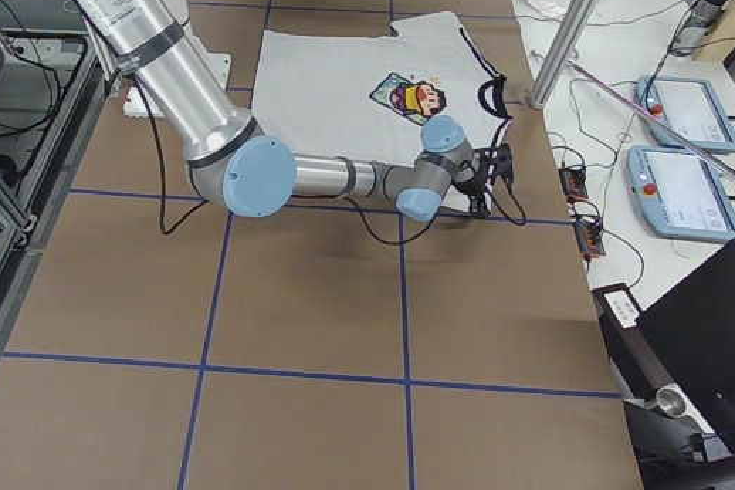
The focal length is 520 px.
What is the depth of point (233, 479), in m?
0.911
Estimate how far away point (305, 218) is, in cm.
122.6
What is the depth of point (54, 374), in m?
1.014
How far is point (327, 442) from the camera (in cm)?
94.5
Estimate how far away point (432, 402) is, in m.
0.983
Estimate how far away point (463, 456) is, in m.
0.932
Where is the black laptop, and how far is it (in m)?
(691, 352), 0.909 m
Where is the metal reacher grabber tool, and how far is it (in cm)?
(661, 124), 148.9 cm
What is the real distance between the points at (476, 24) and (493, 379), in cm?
114.1
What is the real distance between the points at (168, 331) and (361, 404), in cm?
40.9
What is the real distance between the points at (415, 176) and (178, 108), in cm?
49.0
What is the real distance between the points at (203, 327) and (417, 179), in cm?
52.0
